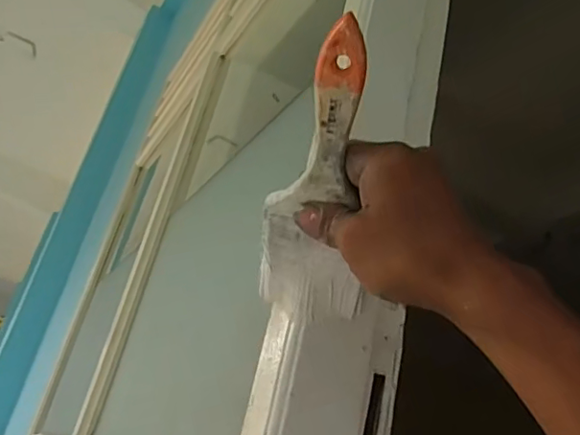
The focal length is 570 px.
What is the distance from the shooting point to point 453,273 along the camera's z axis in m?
0.28

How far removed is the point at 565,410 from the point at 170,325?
889 millimetres

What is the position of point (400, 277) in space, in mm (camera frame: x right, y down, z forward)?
(58, 31, 293)

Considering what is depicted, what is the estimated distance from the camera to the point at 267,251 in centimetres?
39.1

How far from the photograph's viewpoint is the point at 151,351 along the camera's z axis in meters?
1.05

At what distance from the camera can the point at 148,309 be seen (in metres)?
1.05

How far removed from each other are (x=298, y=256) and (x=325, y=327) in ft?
0.21

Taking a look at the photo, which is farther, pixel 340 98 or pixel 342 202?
pixel 342 202

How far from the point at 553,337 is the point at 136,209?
1.62 m

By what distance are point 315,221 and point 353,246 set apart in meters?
0.05

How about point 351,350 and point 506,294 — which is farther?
point 351,350

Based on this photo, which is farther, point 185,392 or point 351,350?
point 185,392

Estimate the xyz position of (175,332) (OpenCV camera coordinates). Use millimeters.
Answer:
(-214, 217, 1058)

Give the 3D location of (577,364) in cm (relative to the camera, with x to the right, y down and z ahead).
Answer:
(13.1, 6.7, 25.2)

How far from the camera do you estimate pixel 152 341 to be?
3.436 ft

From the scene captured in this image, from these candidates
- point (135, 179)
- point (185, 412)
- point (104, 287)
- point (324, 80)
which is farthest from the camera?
point (135, 179)

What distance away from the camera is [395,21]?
1.817 ft

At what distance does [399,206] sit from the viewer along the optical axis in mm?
295

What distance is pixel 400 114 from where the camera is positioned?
521 millimetres

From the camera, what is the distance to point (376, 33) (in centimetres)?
53.4

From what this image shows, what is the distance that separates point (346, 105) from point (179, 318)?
82.6 centimetres

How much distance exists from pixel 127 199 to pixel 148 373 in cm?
91.4

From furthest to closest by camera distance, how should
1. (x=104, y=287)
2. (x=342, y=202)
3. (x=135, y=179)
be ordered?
(x=135, y=179), (x=104, y=287), (x=342, y=202)
